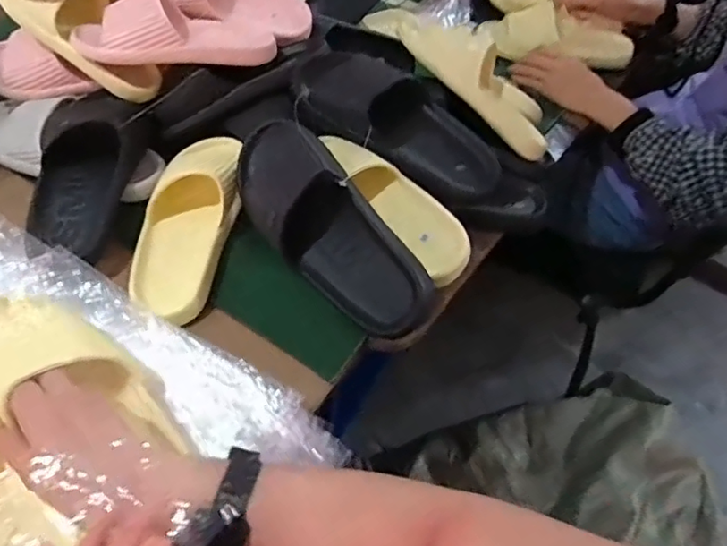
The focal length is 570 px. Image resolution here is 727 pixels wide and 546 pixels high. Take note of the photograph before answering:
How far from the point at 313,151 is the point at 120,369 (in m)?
0.27

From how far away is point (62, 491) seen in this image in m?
0.33

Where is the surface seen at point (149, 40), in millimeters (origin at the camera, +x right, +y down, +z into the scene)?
(-252, -274, 659)

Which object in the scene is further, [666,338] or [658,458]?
[666,338]

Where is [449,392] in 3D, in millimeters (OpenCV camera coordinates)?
(222, 312, 1505)

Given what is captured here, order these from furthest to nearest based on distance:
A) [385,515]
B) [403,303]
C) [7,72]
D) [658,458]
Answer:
[658,458] > [7,72] > [403,303] > [385,515]

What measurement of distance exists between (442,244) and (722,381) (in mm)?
1359

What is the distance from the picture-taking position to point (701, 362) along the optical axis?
160.8 centimetres

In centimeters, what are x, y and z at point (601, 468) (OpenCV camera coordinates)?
(43.0, 35.4, 106.1)

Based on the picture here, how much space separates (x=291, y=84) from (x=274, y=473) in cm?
47.8

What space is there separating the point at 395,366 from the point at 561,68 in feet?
2.75

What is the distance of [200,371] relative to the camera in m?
0.52

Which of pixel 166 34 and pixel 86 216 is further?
pixel 166 34

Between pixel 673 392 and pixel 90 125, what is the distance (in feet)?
5.07

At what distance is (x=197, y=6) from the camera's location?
0.72 meters

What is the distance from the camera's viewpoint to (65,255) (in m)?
0.56

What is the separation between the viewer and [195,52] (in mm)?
670

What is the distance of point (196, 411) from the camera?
1.618ft

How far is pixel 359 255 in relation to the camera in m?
0.57

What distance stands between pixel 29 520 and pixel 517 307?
1236 mm

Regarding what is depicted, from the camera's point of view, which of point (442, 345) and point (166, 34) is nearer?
point (166, 34)

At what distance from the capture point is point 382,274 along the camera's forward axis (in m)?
0.56

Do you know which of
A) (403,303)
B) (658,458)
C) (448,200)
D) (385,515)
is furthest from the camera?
(658,458)
